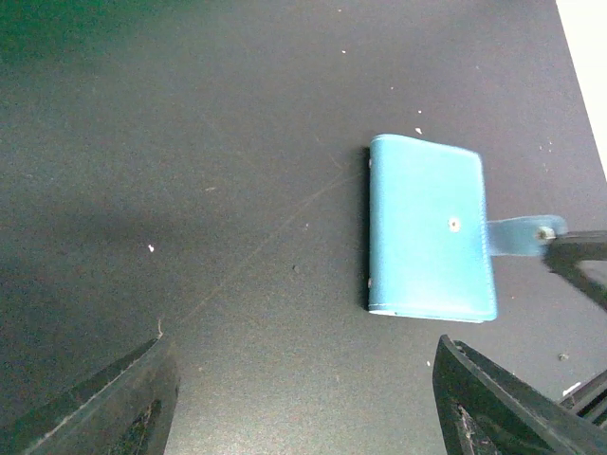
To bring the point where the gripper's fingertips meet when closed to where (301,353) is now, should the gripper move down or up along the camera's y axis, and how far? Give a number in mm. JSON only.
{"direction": "down", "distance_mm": 23}

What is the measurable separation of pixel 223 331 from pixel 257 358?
0.020m

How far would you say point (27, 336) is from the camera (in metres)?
0.112

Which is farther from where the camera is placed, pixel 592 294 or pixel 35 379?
pixel 592 294

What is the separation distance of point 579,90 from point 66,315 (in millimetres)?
736

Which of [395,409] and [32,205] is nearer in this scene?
[32,205]

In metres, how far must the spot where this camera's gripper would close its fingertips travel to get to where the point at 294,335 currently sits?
0.076

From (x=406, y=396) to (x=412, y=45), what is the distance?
0.256 metres

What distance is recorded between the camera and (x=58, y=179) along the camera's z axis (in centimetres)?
12.6

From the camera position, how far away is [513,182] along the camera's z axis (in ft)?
1.162

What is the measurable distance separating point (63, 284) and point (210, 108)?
95mm

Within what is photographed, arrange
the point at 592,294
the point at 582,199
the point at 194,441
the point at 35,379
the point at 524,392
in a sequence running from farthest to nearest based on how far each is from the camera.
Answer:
the point at 582,199 > the point at 592,294 > the point at 194,441 > the point at 35,379 > the point at 524,392

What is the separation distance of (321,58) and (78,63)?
0.442 ft

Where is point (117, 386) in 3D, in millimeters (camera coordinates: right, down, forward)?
(-34, 28, 66)

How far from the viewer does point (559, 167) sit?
1.459 feet

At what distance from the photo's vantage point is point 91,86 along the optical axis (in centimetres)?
13.9

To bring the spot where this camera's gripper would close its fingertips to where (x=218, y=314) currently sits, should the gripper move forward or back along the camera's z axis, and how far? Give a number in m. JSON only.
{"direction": "forward", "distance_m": 0.055}

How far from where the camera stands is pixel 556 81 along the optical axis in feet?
1.696

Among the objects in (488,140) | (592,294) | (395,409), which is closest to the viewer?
(592,294)

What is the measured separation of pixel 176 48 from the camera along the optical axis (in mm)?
165

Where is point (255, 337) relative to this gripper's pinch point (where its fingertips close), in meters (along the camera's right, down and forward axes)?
(-0.021, 0.013, 0.063)

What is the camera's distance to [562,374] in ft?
1.094

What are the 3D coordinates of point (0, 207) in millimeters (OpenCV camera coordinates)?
(-95, -7, 115)

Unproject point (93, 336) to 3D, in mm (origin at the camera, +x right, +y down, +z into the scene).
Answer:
(-70, 35, 123)

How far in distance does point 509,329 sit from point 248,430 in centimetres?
23.4

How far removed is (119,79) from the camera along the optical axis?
0.147 metres

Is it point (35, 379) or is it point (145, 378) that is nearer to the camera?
point (145, 378)
